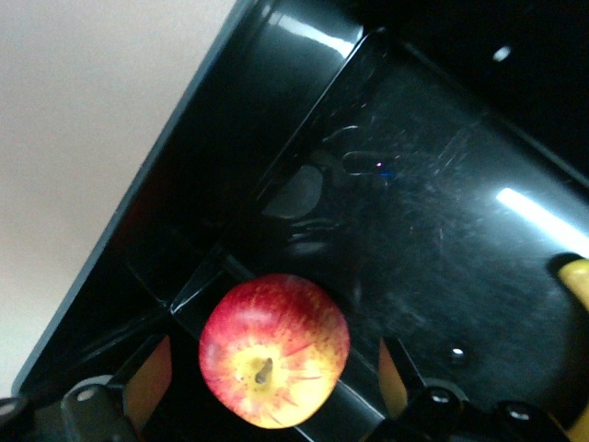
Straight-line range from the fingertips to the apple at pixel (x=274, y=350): 0.5 inches.
